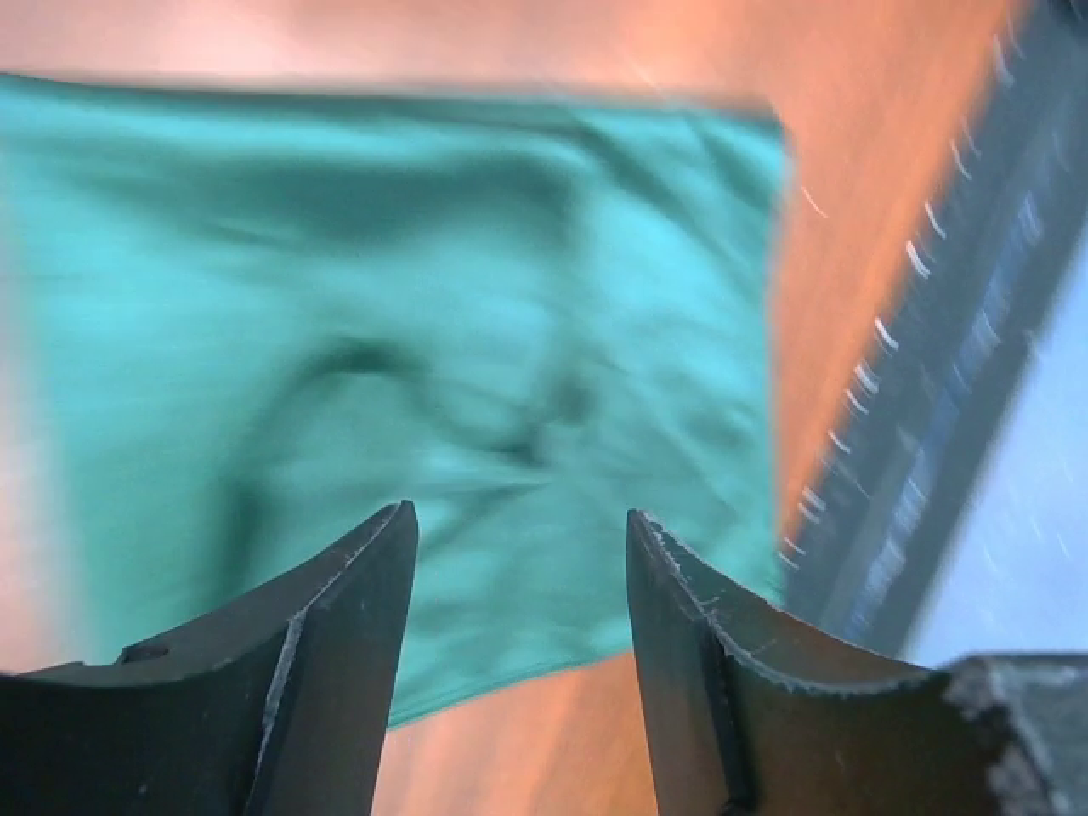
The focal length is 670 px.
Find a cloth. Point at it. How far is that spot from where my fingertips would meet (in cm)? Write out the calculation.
Where the fingertips would meet: pixel (518, 523), depth ≈ 14.8 cm
Cloth: pixel (308, 310), depth ≈ 22.9 cm
Forward = object depth − fingertip depth = 22.9 − 14.8 = 8.1 cm
Right of the fingertips ≈ -7.7 cm
Down from the fingertips ≈ -6.0 cm
Total distance = √(forward² + right² + down²) = √(8.1² + (-7.7)² + (-6.0)²) = 12.7 cm
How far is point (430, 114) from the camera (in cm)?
23.4
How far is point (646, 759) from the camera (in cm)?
31.9
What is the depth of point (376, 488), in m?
0.247
